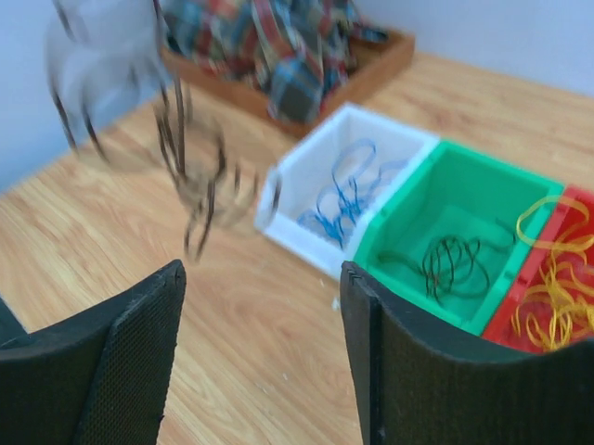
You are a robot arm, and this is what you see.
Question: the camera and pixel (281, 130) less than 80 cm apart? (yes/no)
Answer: yes

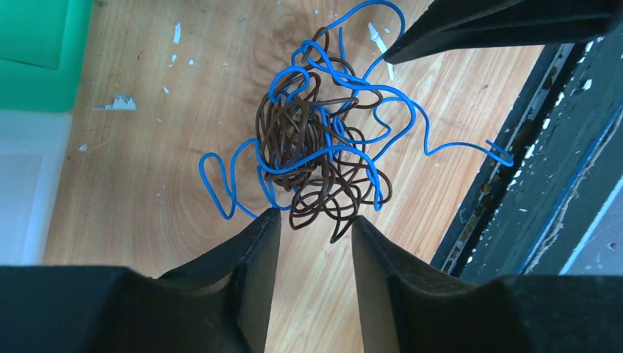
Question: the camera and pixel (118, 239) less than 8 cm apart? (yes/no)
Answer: no

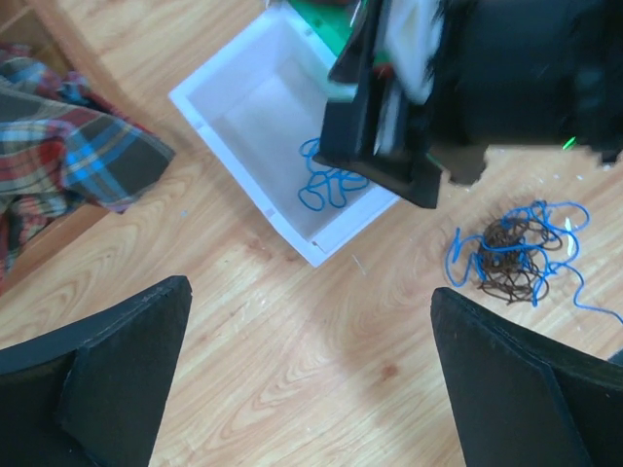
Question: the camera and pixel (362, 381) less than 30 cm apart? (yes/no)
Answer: no

